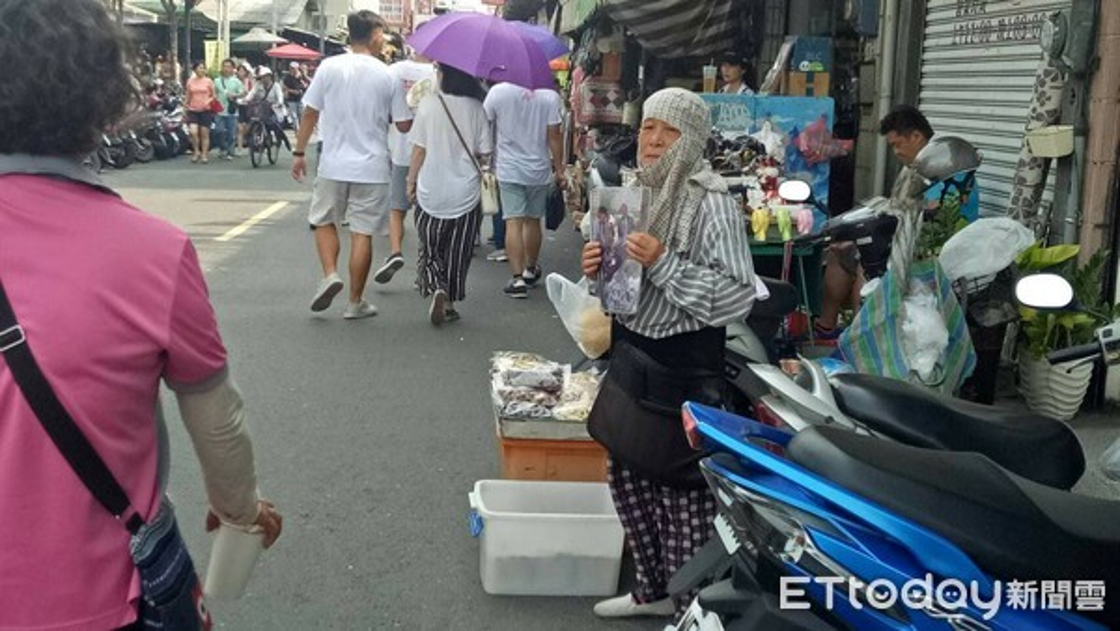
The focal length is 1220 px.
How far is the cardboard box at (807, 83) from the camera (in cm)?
917.2
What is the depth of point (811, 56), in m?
9.367
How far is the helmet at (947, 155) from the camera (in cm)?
643.8
